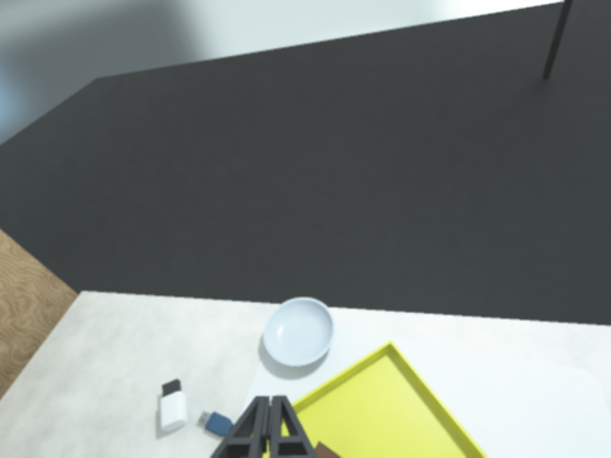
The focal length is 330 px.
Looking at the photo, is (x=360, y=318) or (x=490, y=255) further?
(x=490, y=255)

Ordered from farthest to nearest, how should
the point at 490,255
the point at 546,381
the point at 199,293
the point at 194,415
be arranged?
1. the point at 199,293
2. the point at 490,255
3. the point at 194,415
4. the point at 546,381

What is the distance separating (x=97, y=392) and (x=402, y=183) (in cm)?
184.5

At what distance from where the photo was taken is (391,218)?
5.944ft

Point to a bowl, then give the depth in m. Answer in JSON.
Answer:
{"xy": [299, 331], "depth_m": 0.416}

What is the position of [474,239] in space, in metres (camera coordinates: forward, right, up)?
(1.606, 0.804, -0.051)

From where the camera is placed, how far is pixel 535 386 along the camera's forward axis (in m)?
0.330

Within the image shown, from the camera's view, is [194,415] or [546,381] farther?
[194,415]

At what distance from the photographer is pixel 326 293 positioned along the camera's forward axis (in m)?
1.557

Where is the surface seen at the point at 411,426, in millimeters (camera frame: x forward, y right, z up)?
(324, 102, -191)

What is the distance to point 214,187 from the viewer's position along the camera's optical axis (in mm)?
2361

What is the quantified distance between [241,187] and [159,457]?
2035 millimetres

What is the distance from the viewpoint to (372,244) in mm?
1707

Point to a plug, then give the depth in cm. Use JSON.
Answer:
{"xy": [215, 423], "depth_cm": 35.8}

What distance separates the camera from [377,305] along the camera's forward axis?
1460 millimetres

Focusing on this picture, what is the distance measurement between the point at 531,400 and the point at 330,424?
19.5 centimetres

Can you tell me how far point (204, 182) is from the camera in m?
2.434

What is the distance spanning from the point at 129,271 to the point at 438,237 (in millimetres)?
1715

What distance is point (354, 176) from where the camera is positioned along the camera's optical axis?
7.000 feet
